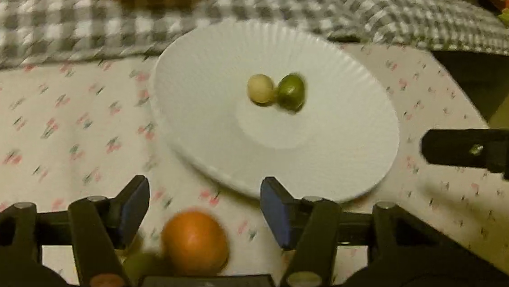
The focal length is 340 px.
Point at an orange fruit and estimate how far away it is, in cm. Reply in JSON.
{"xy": [195, 241], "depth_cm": 17.8}
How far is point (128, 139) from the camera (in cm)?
26.1
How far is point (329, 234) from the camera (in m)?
0.08
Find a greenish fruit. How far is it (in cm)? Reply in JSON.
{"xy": [141, 266], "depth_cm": 17.3}
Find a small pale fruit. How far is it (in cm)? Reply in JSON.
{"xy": [260, 88], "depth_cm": 30.0}
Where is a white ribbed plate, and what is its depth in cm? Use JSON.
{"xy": [322, 158], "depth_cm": 25.2}
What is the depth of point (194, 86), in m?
0.28
